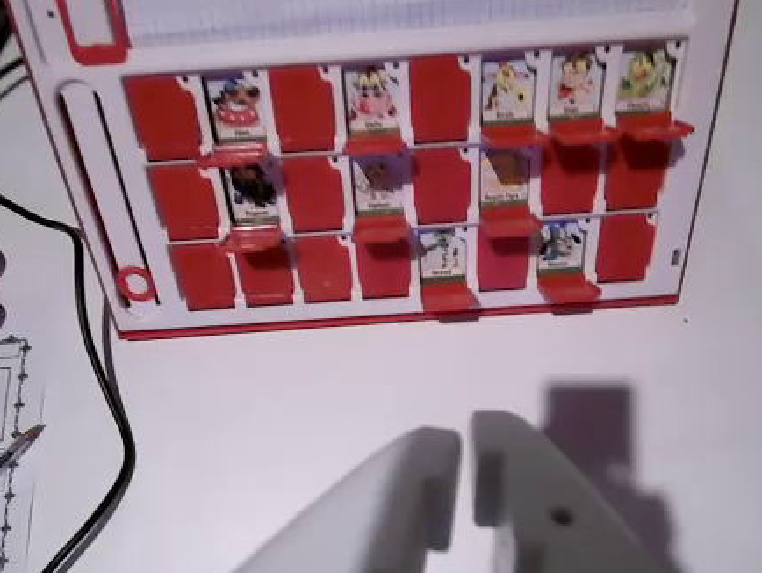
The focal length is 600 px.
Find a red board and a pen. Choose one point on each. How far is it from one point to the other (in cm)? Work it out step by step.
Red board: at (183, 195), depth ≈ 30.2 cm
Pen: at (13, 454), depth ≈ 33.3 cm
Offset in the image plane ≈ 16.8 cm
Depth offset = 33.3 - 30.2 = 3.1 cm
Straight-line distance = √(offset in the image plane² + depth offset²) = √(16.8² + 3.1²) = 17.1 cm
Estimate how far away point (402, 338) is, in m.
0.34
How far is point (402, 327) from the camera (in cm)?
34.6
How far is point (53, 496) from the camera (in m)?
0.33
